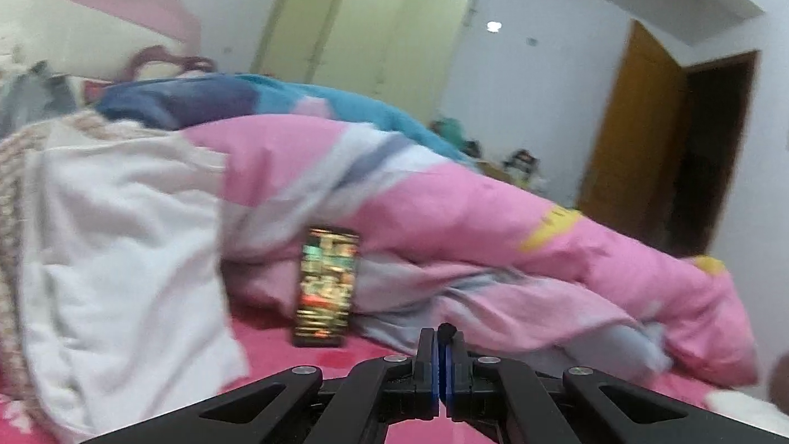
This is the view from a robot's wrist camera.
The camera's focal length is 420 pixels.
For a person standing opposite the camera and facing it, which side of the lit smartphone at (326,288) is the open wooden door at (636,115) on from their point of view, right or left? left
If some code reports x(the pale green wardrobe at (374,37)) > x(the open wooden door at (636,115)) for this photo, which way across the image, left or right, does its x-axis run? left
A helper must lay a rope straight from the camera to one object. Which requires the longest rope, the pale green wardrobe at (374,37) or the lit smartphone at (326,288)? the pale green wardrobe
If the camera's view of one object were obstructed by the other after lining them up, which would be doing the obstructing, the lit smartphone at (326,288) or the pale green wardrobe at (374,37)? the lit smartphone
